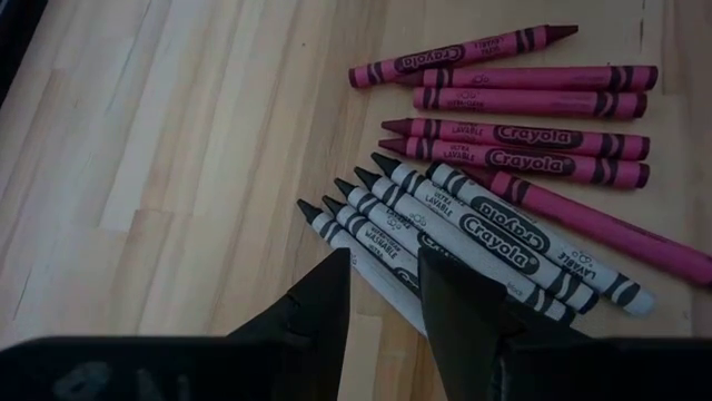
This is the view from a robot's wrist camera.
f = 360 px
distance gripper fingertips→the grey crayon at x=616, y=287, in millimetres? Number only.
68

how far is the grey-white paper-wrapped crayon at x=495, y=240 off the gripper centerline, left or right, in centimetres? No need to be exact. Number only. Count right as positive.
+4

